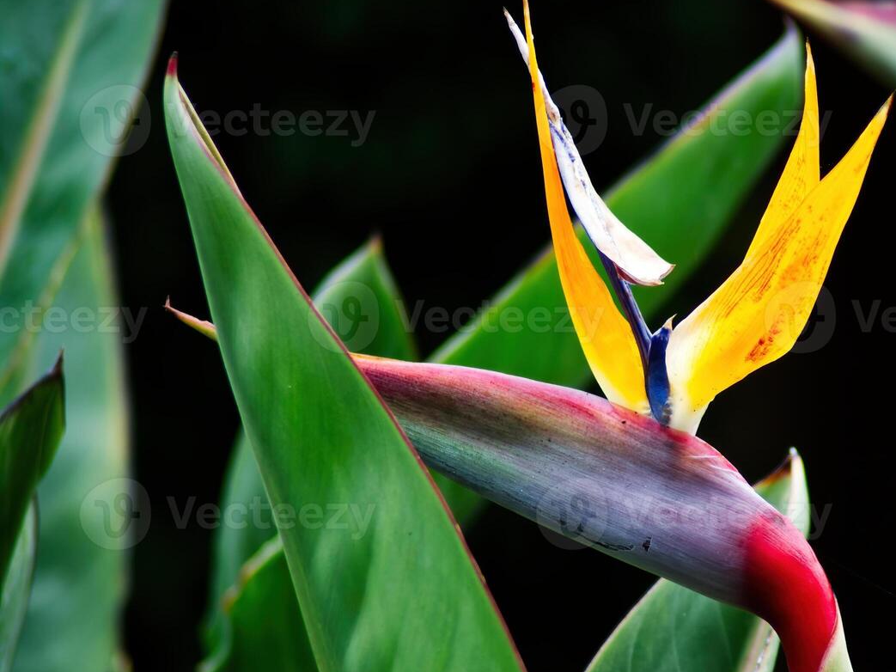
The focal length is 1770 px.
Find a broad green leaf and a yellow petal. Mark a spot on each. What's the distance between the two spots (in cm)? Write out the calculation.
Broad green leaf: at (265, 577), depth ~ 55.2 cm
Yellow petal: at (582, 277), depth ~ 40.5 cm
Offset in the image plane ~ 13.6 cm
Depth offset = 55.2 - 40.5 = 14.7 cm
Straight-line distance = sqrt(offset in the image plane**2 + depth offset**2) = sqrt(13.6**2 + 14.7**2) = 20.0 cm
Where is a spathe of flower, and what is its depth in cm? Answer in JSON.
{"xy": [632, 507], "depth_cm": 39.7}
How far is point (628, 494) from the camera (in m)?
0.40
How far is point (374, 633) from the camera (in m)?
0.40
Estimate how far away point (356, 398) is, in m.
0.38
